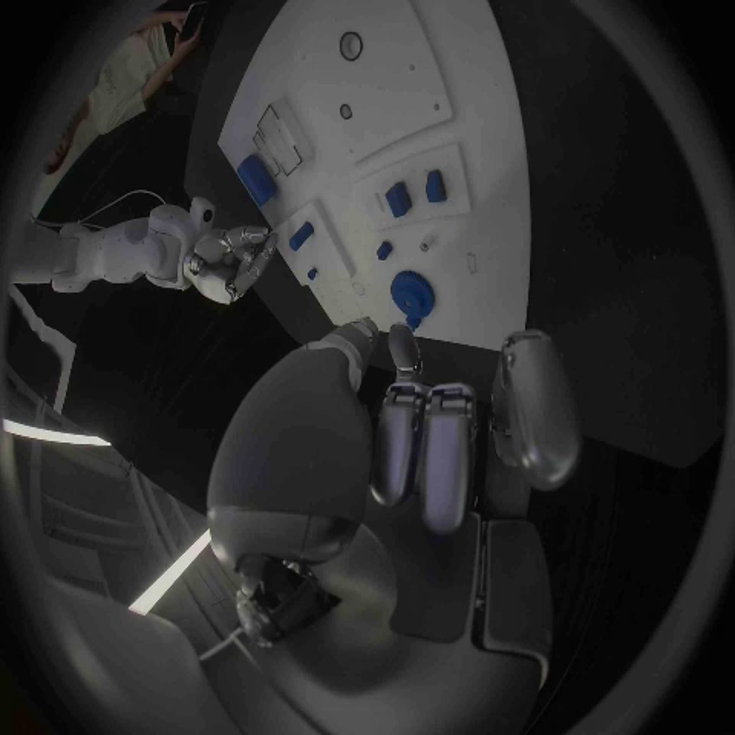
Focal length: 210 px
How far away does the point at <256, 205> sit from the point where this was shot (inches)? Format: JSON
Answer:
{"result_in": 12.0}
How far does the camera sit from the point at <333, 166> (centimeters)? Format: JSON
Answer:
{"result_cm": 19.0}
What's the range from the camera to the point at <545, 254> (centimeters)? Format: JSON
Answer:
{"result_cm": 14.0}
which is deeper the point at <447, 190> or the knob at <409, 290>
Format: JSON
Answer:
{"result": "knob at <409, 290>"}
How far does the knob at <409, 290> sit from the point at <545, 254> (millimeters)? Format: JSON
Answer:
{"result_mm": 159}
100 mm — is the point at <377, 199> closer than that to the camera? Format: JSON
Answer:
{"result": false}
